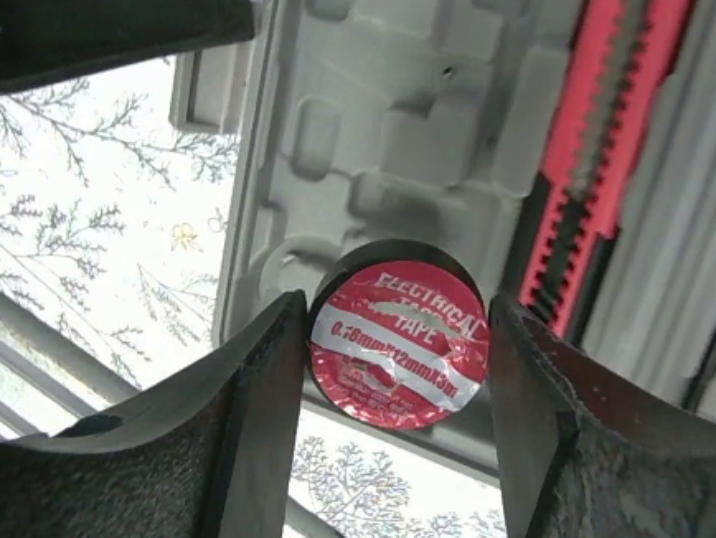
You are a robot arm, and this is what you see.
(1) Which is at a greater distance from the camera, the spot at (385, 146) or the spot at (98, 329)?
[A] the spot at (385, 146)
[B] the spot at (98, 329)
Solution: B
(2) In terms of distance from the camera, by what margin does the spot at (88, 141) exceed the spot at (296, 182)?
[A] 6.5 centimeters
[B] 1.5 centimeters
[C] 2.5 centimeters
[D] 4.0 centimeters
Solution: D
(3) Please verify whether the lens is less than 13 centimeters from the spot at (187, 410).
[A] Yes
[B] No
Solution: A
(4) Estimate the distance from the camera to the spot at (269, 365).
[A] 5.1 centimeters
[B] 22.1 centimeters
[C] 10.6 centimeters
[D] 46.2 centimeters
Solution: C
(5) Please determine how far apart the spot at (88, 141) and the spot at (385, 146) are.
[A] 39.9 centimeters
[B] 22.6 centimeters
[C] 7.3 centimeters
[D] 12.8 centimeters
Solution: D
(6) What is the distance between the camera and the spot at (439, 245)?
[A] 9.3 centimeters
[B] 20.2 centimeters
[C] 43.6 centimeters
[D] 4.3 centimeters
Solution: B
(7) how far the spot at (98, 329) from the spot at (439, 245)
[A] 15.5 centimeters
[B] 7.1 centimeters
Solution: A
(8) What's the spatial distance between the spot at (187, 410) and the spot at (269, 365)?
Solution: 2.4 centimeters
